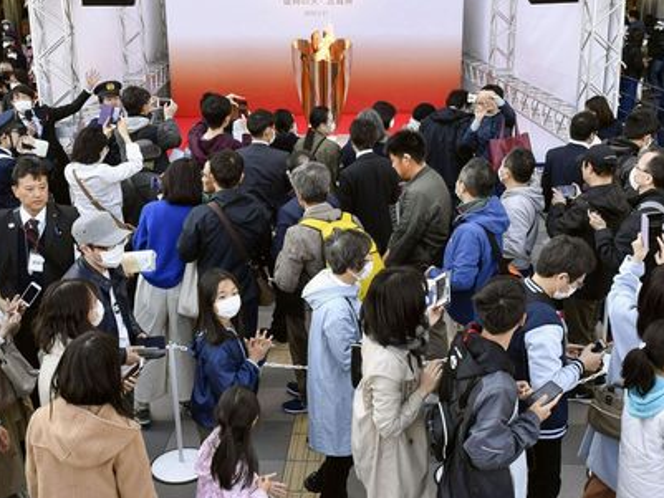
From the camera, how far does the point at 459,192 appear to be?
15.7 ft

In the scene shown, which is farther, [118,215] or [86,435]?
[118,215]

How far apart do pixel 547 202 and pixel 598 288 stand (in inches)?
55.7

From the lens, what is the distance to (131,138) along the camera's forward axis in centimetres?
701

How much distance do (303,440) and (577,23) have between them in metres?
7.01

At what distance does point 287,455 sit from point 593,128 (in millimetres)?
3019

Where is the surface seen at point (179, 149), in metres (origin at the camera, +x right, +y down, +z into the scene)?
(-1.42, -0.92, 8.15)

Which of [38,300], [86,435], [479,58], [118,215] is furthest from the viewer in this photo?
[479,58]

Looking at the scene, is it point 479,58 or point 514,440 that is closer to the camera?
point 514,440

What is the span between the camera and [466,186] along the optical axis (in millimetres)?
4703

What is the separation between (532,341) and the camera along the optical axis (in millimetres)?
3310

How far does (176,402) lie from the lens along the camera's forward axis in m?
4.64

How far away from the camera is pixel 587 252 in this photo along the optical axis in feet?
11.3

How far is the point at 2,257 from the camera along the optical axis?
471 cm

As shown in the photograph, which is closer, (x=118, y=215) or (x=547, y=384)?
(x=547, y=384)

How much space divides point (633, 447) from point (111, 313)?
239cm

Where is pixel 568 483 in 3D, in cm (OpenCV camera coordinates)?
(129, 128, 473)

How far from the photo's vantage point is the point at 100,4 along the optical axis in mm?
9395

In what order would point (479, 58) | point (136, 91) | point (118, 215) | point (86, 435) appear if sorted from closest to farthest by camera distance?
1. point (86, 435)
2. point (118, 215)
3. point (136, 91)
4. point (479, 58)

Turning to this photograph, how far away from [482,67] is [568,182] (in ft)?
27.1

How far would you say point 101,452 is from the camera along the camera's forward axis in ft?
8.97

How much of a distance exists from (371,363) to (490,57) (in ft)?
37.8

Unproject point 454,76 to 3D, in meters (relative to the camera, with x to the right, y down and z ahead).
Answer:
(1.95, -2.74, 13.96)
